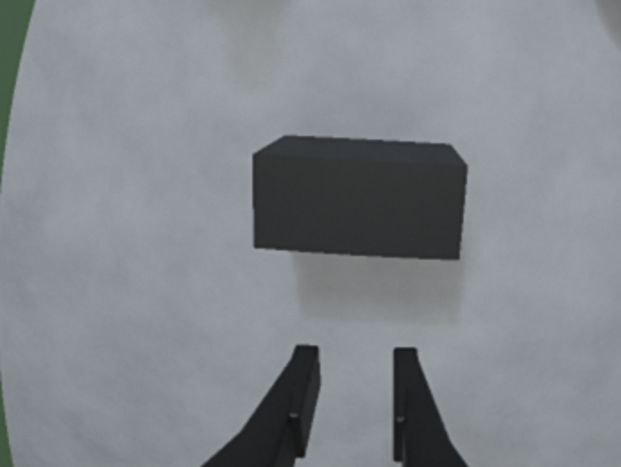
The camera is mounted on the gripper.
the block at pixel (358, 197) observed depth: 22.3cm
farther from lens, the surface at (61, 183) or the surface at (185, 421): The surface at (185, 421)
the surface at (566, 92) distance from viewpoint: 25.3cm
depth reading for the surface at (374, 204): 22.3cm
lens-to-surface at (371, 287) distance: 31.2cm
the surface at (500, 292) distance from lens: 30.0cm
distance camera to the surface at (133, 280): 34.2cm
